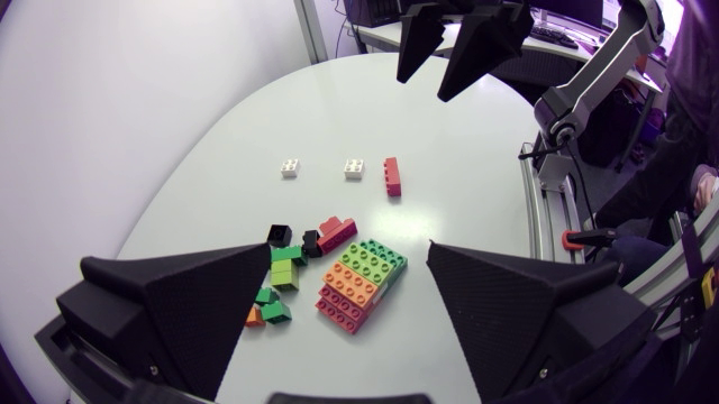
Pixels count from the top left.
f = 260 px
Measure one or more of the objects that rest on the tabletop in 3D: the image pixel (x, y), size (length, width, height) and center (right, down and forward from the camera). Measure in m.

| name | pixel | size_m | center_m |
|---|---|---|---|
| multicolored toy brick stack | [357, 282] | [0.116, 0.067, 0.061] | [0.004, 0.106, 0.313] |
| lime green toy brick | [284, 281] | [0.038, 0.024, 0.031] | [-0.103, 0.115, 0.346] |
| black toy brick | [310, 247] | [0.031, 0.023, 0.032] | [-0.066, 0.066, 0.376] |
| white toy brick | [354, 168] | [0.034, 0.028, 0.021] | [-0.008, -0.057, 0.466] |

